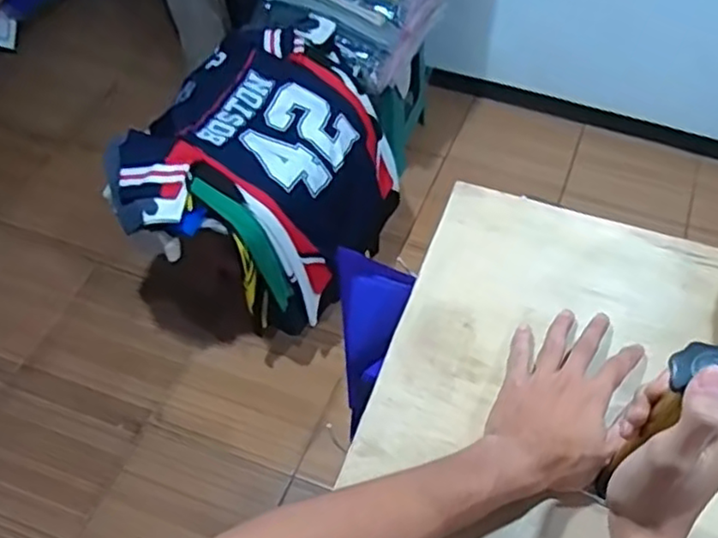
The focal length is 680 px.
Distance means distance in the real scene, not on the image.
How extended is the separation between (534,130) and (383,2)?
2.530 feet

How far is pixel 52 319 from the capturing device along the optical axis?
1870 mm

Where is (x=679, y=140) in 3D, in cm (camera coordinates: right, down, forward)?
(100.5, -39.3, 214.0)

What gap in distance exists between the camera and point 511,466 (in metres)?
0.467

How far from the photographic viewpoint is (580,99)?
6.988 feet

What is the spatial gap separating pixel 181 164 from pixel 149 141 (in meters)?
0.125

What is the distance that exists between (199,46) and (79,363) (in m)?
0.993

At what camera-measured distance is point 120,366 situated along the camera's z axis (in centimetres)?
187.2

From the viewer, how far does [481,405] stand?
0.560 metres

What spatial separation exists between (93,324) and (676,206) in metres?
1.723

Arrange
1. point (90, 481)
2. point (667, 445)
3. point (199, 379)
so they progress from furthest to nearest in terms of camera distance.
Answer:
point (199, 379) → point (90, 481) → point (667, 445)

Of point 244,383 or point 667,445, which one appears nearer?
point 667,445

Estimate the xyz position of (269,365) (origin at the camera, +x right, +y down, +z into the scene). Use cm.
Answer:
(-23.5, 25.9, 178.6)

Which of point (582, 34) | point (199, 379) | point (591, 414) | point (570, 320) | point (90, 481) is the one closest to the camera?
point (591, 414)

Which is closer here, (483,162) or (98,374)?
(98,374)

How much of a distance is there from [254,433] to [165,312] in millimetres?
428

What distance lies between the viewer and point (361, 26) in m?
1.684

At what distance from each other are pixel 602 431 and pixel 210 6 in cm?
185.7

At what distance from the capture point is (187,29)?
2.172 meters

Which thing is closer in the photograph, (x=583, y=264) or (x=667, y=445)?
(x=667, y=445)

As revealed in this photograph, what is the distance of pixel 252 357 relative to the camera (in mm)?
1793

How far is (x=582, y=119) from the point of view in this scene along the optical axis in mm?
2197

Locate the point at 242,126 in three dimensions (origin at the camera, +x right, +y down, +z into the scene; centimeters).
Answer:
(-25.4, -30.6, 156.1)
